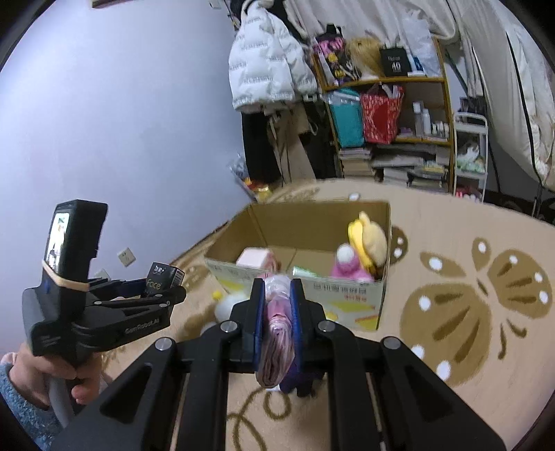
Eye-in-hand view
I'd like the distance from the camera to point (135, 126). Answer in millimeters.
I'd estimate 884 mm.
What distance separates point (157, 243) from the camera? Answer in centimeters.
It's roughly 113.4 cm from the lens.
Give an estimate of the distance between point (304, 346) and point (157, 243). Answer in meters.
About 1.287 m.
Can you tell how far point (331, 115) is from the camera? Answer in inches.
It's about 40.5 in away.
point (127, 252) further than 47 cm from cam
Yes.
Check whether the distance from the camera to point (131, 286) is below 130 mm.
No.
